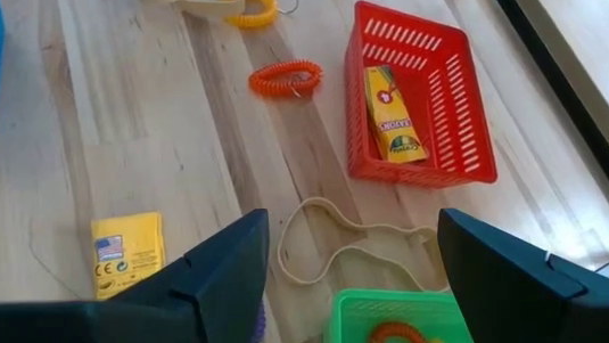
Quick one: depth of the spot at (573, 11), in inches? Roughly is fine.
9 in
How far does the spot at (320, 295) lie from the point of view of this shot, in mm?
259 mm
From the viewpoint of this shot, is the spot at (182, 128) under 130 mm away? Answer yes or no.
no
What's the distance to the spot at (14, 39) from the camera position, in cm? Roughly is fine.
27 cm
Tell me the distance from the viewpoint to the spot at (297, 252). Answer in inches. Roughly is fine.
10 in
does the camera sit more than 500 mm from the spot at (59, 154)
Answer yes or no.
no
